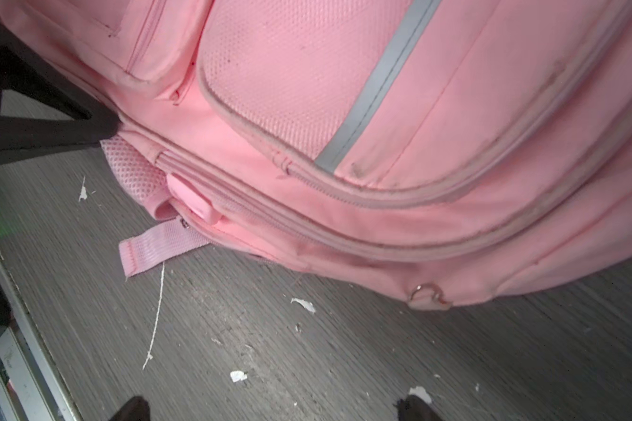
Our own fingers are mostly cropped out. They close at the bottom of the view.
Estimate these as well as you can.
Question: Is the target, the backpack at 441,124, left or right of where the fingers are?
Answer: Hmm, right.

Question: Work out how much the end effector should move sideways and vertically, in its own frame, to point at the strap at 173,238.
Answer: Move 3.4 inches left and 0.8 inches down.

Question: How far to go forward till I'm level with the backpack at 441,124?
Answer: 2.2 inches in the pointing direction.

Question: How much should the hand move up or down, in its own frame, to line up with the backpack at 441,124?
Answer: Shift 2.7 inches up.

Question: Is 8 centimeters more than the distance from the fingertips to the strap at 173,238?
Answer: Nope.

